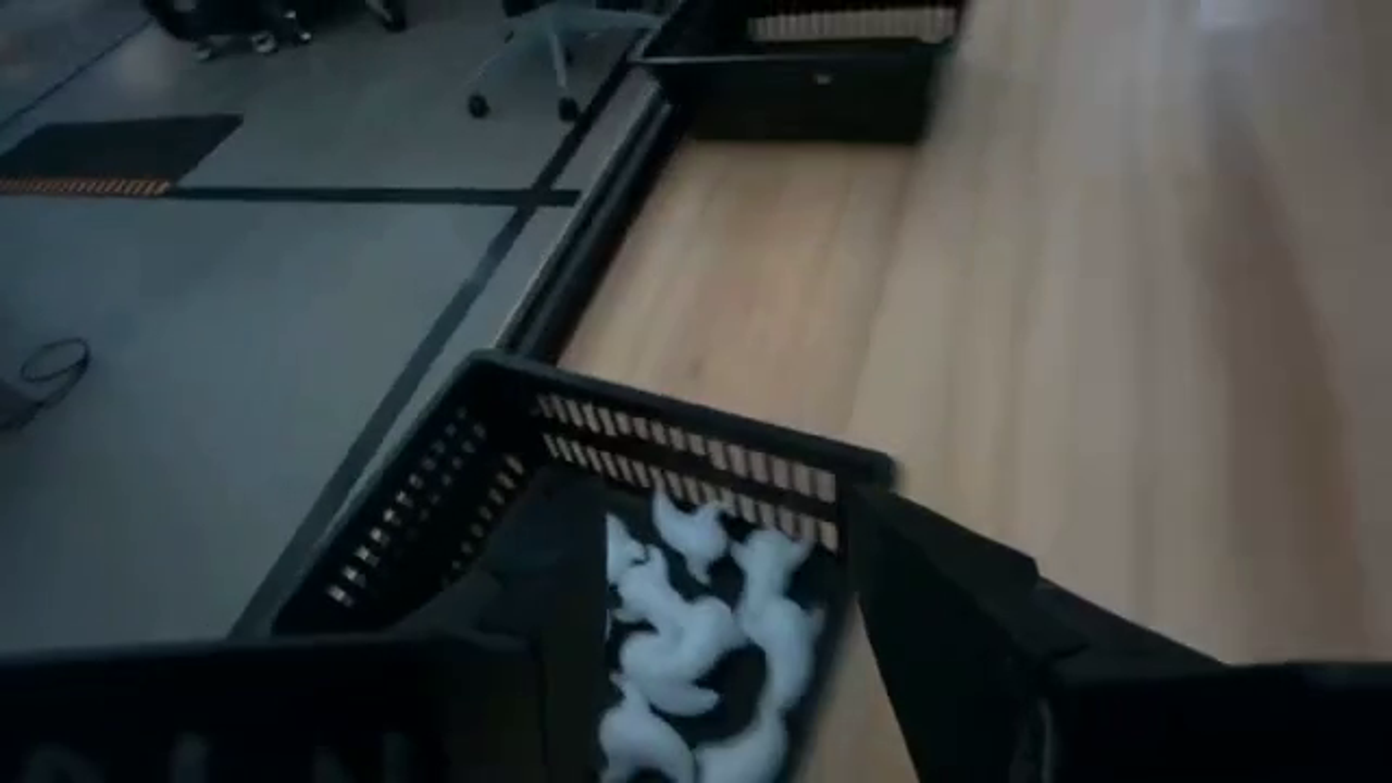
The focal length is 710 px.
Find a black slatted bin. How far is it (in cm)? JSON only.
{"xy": [779, 68], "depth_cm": 32.5}
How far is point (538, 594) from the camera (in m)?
0.07
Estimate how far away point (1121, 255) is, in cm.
26.7
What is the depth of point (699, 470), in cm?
22.3
